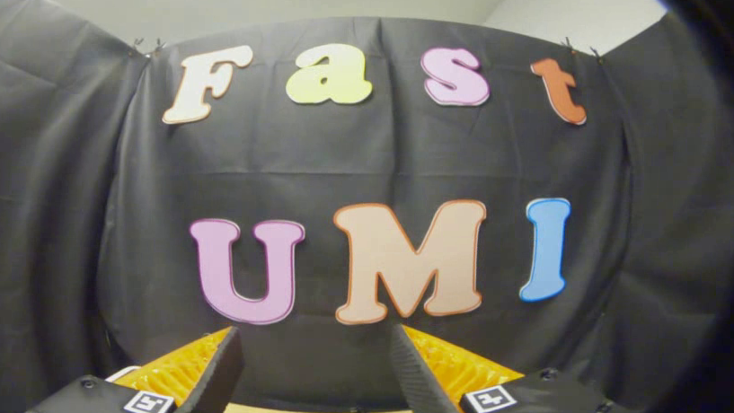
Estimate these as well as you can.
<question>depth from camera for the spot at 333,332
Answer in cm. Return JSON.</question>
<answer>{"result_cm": 63.0}</answer>
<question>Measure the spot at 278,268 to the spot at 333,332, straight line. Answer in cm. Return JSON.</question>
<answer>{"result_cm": 21.8}</answer>
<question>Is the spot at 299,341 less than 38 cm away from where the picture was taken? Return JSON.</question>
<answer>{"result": false}</answer>
